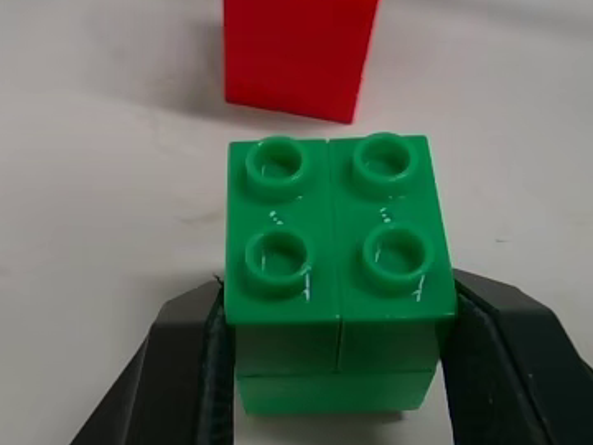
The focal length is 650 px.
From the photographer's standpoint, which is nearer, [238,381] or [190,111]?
[238,381]

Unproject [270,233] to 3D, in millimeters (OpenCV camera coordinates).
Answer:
(-4, 2, 89)

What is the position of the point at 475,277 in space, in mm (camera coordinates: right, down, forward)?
(26, 8, 96)

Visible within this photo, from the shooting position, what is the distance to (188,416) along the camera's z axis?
0.065 m

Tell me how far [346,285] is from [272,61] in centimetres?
6.2

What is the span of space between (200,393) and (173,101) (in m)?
0.090

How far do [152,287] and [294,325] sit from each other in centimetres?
3.4

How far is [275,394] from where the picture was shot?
0.099 m

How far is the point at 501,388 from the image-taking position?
0.235 feet

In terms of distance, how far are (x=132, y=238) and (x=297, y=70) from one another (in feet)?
0.154

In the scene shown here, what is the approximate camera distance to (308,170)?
0.317ft

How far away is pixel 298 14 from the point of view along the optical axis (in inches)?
4.75

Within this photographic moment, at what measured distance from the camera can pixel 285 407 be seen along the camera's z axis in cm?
9.8

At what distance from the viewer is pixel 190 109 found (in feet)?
0.472

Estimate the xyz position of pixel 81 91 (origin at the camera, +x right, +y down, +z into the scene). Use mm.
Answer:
(-48, -29, 144)

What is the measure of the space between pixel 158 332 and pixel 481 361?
4.0cm

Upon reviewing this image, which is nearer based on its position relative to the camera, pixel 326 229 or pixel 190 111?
pixel 326 229

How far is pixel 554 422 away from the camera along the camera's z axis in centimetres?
6.3

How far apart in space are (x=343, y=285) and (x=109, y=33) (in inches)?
3.94

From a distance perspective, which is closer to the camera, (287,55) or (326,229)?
(326,229)

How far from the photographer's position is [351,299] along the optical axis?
0.282 ft
